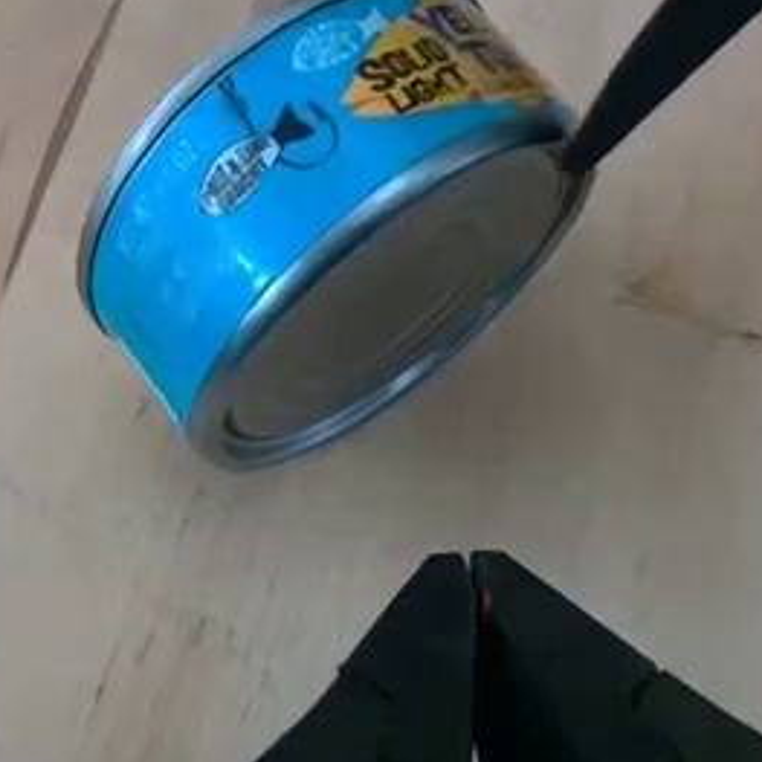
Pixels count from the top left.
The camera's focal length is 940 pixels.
the can aperture needed:
7.0 cm
